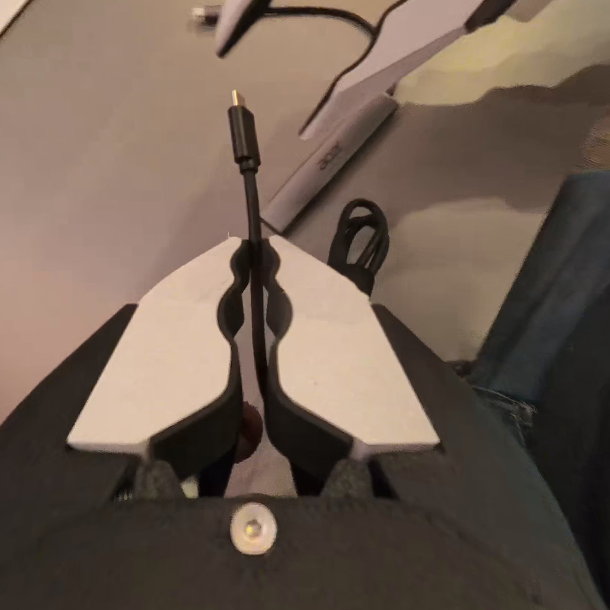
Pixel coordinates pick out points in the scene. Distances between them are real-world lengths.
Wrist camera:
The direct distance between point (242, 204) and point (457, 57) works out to 18.5cm.
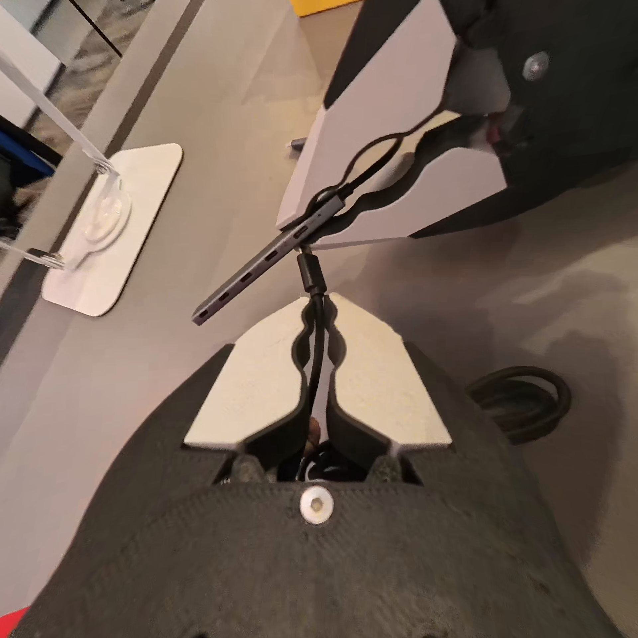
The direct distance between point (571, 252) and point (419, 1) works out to 13.5cm.
